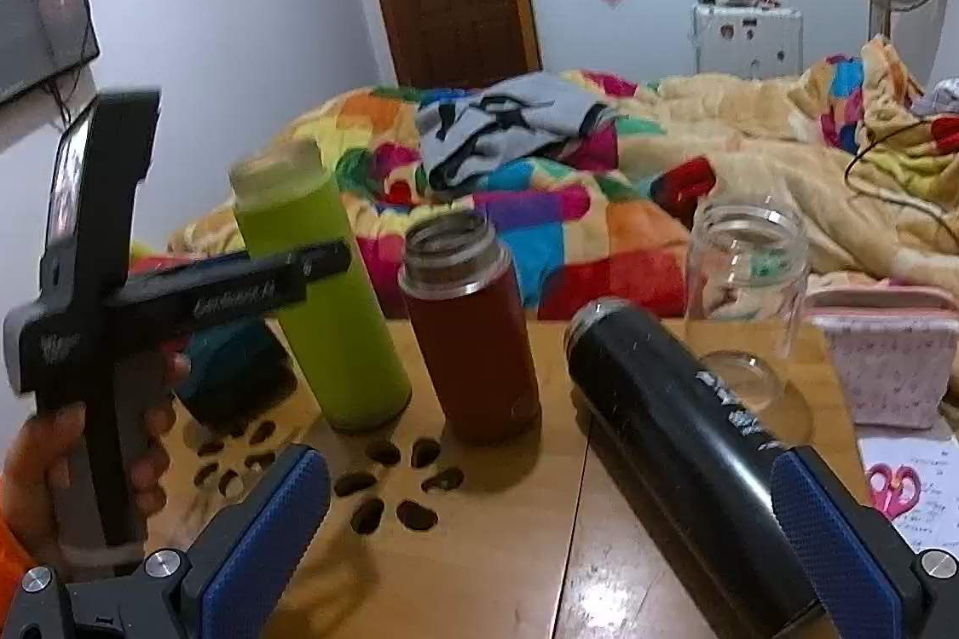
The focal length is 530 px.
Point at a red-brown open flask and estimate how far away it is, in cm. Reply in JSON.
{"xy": [473, 326], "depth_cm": 25.7}
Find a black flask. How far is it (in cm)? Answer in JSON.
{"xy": [686, 464], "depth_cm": 21.7}
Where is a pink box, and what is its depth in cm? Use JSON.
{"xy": [889, 353], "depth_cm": 41.9}
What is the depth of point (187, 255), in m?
0.65
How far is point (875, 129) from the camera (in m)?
0.67
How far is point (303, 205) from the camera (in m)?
0.25
